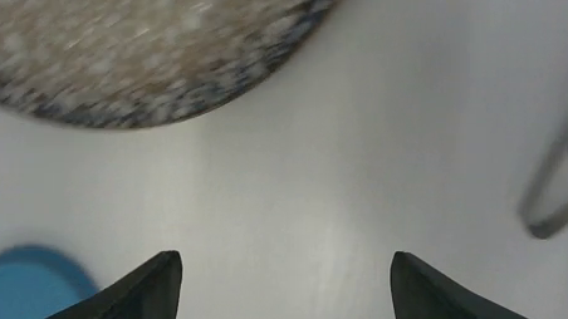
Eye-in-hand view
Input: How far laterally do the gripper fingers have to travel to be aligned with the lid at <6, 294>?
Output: Left: 162 millimeters.
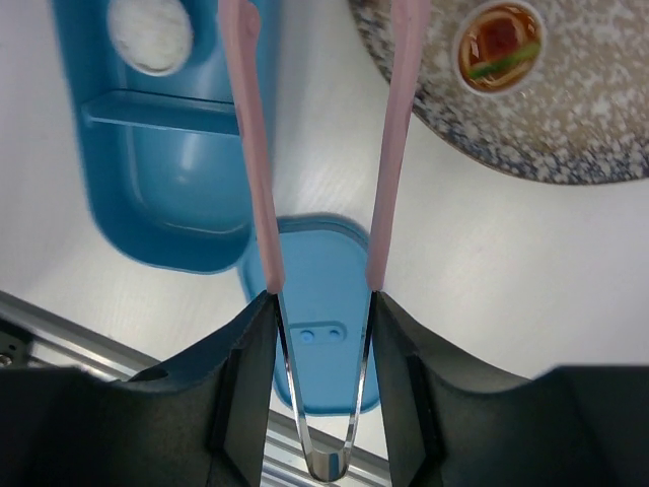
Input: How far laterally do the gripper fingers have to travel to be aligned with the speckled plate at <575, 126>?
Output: Right: 140 millimeters.
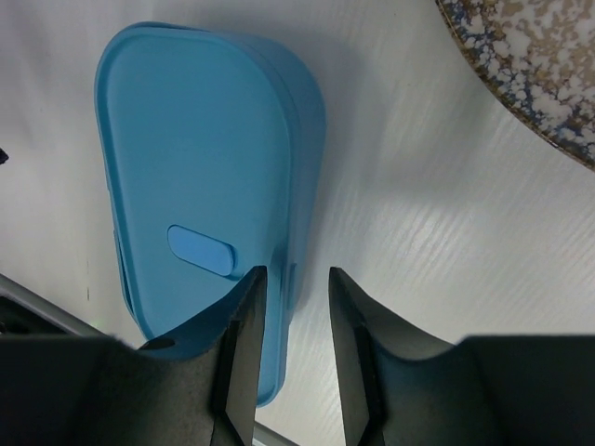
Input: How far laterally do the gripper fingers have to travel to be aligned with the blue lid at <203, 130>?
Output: Left: 37 millimeters.
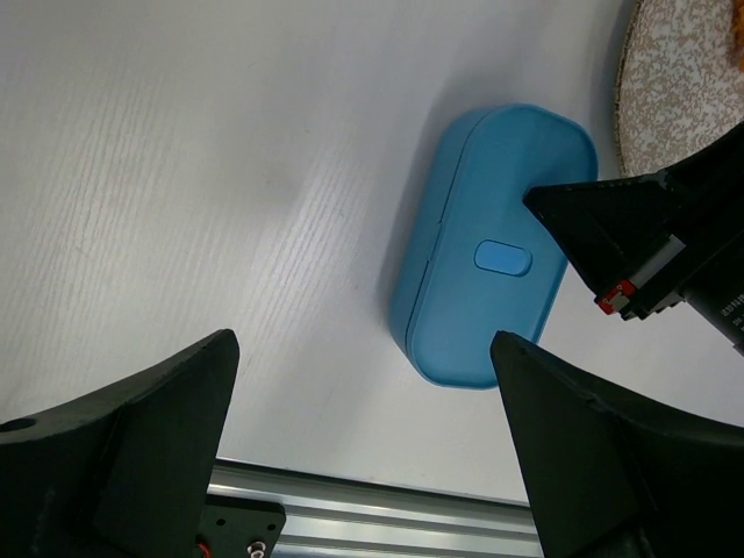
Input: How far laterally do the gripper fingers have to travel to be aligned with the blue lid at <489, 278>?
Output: Right: 77 millimeters.
